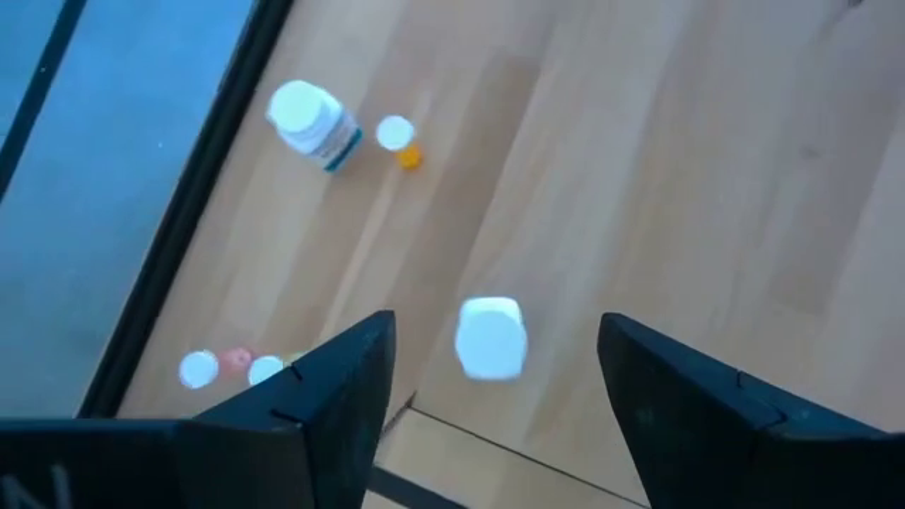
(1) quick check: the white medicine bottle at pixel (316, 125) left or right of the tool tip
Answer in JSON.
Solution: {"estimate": "left"}
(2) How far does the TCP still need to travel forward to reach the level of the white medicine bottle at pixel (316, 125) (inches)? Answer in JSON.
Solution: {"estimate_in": 9.9}
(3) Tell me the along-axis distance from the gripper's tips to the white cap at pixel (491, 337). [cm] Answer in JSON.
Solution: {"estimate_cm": 13.1}
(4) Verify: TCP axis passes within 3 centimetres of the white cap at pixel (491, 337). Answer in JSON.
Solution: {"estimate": false}
